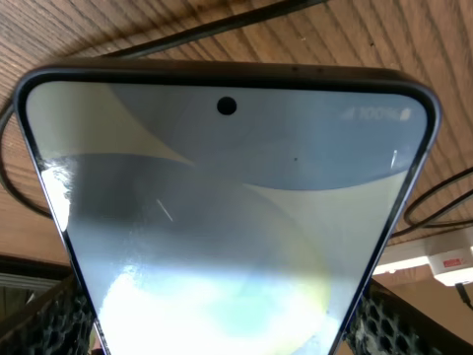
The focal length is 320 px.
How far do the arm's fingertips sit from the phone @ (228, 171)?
1.8 inches.
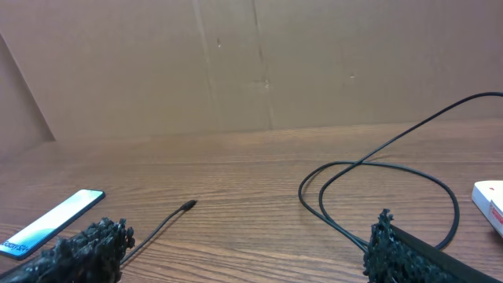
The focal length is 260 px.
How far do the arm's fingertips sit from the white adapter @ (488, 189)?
14.3 inches.
